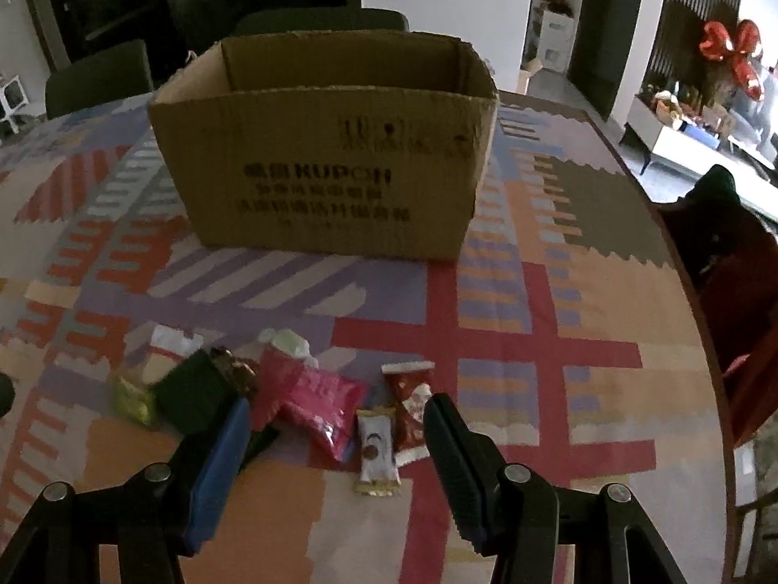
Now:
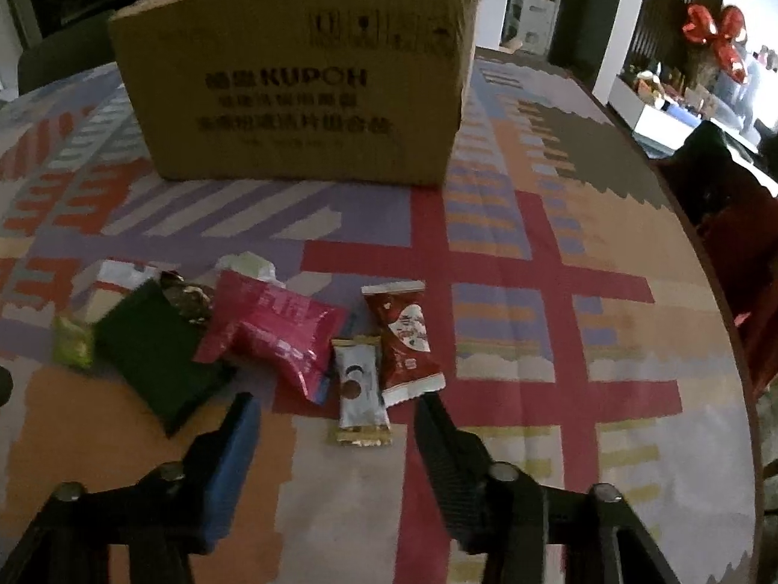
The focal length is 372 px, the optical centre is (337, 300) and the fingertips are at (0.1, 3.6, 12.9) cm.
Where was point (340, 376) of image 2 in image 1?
[362, 440]
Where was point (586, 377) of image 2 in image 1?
[567, 441]
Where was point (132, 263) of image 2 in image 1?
[181, 330]
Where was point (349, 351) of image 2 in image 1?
[370, 421]
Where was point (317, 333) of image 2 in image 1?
[345, 406]
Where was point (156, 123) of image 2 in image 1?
[198, 200]
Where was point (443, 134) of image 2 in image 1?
[458, 223]
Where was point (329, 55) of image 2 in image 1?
[357, 155]
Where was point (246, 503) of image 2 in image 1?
[285, 537]
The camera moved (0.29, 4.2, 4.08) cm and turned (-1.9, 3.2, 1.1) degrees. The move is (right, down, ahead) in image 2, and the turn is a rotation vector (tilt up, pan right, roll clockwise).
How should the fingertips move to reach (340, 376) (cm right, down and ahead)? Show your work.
Same point in image 1: (362, 440)
Lens distortion: too large to triangulate
Depth ≈ 18.0 cm
Right of the camera = (x − centre x) × depth ÷ focal length = (340 − 337) × 18.0 ÷ 372 = 0.1 cm
Down from the camera = (y − centre y) × depth ÷ focal length = (376 − 300) × 18.0 ÷ 372 = 3.7 cm
Offset = (right, down, depth) − fingertips = (0.1, 3.7, 18.0) − (0.1, 3.6, 12.9) = (0.0, 0.1, 5.1) cm
Between the fingers? no
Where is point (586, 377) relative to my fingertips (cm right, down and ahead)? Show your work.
Same point in image 1: (567, 441)
Lens distortion: too large to triangulate
Depth ≈ 18.1 cm
Right of the camera ≈ 14.8 cm
Down from the camera ≈ 4.6 cm
Offset = (right, down, depth) − fingertips = (14.8, 4.6, 18.1) − (0.1, 3.6, 12.9) = (14.7, 1.0, 5.2) cm
Between the fingers? no
